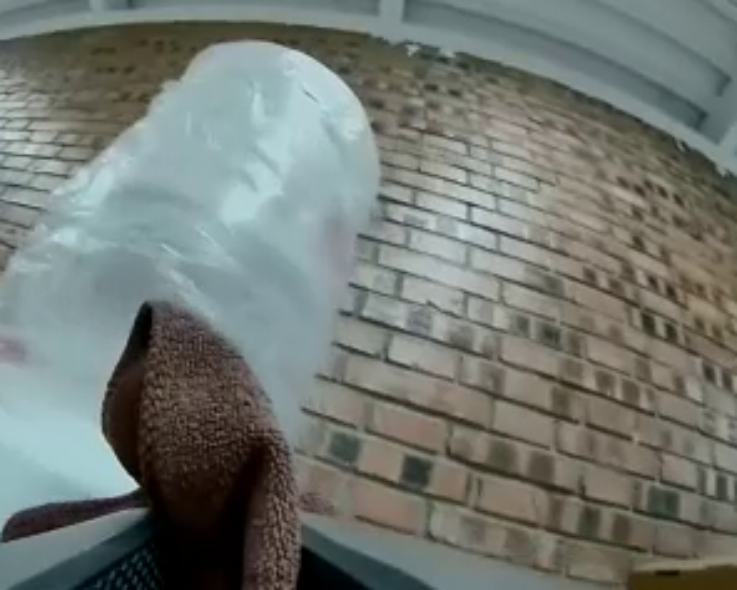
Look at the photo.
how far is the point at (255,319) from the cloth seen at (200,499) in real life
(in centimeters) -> 15.2
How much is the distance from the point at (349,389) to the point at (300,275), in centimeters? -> 34.9
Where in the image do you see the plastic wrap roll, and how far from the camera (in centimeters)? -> (217,237), 21.2 centimeters
